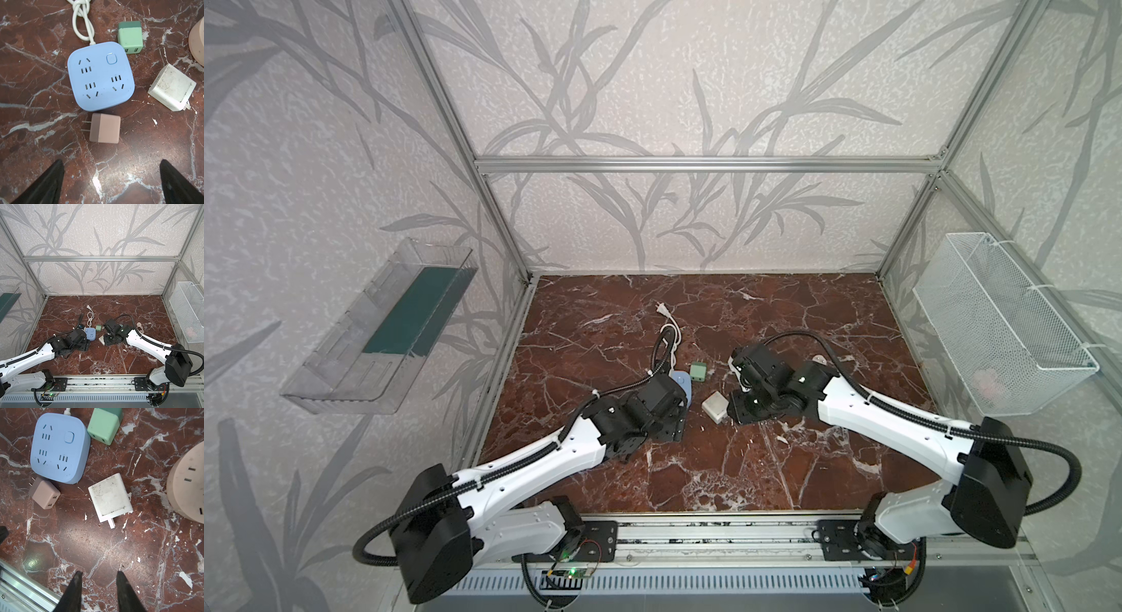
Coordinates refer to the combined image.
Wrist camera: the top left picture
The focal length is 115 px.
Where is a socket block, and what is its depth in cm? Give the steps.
Pixel: (100, 75)
Endpoints: (92, 45), (109, 107)
Span in the image = √((109 − 92)² + (107 − 45)²) = 64 px
True span ≈ 9.9 cm
Distance = focal length × true span / span in the image = 115 × 9.9 / 64 = 17.8 cm
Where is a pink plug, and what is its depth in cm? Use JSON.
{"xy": [105, 128], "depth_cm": 17.7}
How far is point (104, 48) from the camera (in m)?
0.188
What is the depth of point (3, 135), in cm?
19.2
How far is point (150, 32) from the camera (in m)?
0.231
